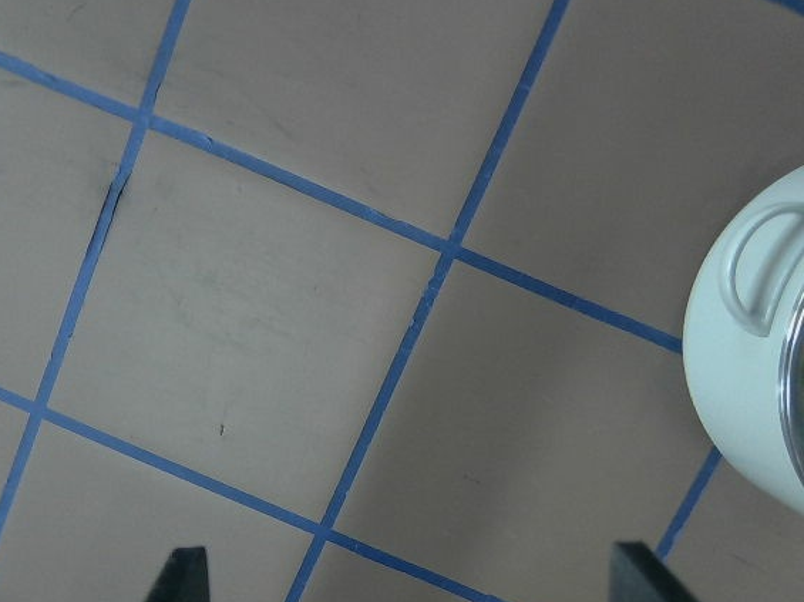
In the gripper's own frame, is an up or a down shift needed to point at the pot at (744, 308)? up
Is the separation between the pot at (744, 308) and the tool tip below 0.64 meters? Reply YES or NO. YES
